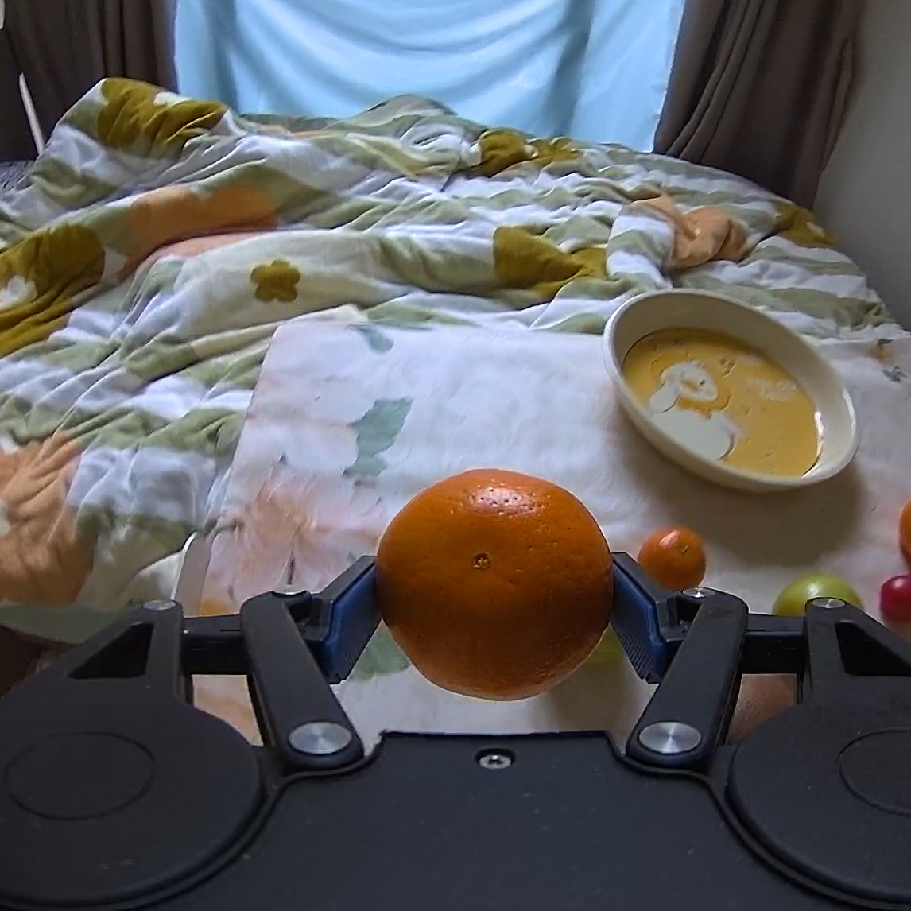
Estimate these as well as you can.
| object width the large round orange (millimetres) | 52 |
